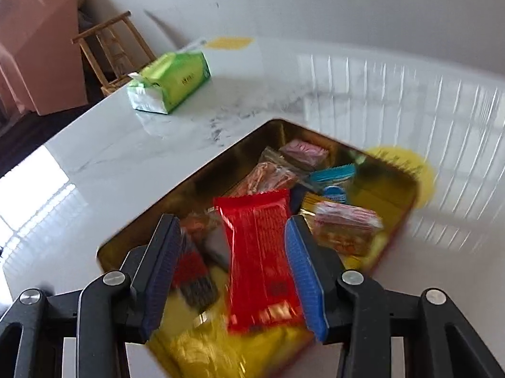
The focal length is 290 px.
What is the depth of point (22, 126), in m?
1.794
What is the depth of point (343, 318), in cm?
6.3
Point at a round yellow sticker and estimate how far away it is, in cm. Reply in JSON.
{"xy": [406, 159], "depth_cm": 28.9}
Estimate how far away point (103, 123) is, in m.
0.530
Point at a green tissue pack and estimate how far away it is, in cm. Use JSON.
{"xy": [165, 82], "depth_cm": 47.9}
